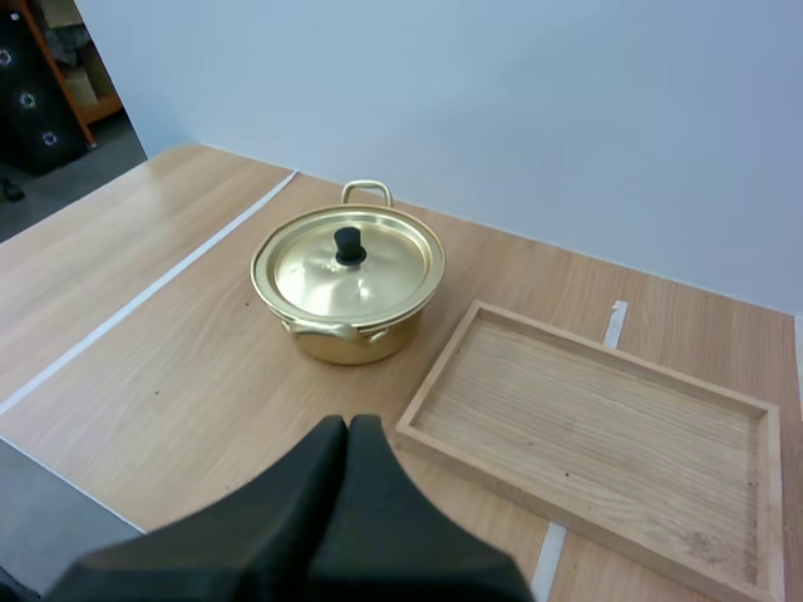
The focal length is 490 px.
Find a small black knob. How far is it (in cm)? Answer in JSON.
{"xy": [353, 253], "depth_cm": 38.5}
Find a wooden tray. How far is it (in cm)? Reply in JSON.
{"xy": [648, 458], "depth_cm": 34.3}
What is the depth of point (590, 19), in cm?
40.1
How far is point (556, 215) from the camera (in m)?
0.552
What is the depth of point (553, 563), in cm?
30.6
